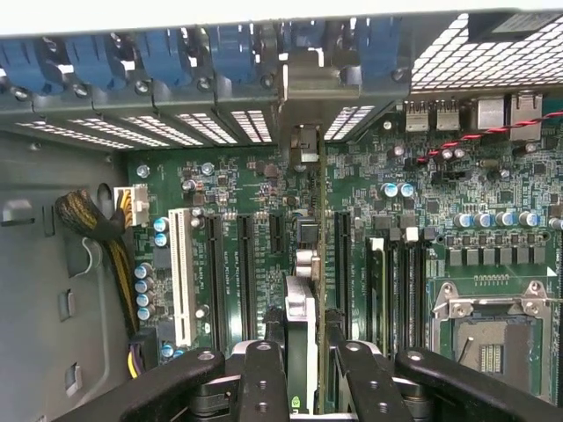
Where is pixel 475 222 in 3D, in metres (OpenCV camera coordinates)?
(0.123, 0.005, 0.217)

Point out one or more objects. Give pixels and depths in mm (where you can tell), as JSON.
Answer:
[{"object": "gpu", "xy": [313, 264]}, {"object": "CPU socket", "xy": [487, 324], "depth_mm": 222}]

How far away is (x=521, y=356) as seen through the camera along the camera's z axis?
0.224 m

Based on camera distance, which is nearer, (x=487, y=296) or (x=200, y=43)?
(x=200, y=43)

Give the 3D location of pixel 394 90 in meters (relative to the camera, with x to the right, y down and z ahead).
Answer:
(0.036, -0.040, 0.110)

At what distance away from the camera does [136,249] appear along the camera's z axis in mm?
227

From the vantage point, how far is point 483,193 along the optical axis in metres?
0.219

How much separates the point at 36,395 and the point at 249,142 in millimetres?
161

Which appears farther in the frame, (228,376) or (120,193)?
(120,193)

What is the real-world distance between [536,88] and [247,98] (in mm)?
161

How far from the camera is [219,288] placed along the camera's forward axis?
226 millimetres

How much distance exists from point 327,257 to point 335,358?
0.118 m

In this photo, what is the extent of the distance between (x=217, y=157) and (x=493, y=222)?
0.595ft

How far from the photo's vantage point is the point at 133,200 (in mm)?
200

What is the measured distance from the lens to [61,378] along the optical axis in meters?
0.165

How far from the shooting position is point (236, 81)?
105mm

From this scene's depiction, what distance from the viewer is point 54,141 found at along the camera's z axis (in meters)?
0.163

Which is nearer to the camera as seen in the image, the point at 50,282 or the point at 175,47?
the point at 175,47
